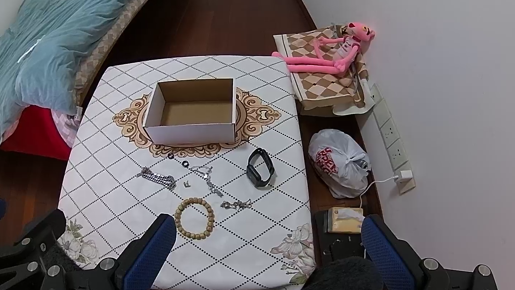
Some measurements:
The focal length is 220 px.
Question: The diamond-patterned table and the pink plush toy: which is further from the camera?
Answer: pink plush toy

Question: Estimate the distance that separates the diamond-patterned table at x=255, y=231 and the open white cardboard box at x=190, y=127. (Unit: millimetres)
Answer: 219

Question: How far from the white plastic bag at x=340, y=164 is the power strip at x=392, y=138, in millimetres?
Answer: 220

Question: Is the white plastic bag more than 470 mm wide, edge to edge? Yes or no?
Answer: No

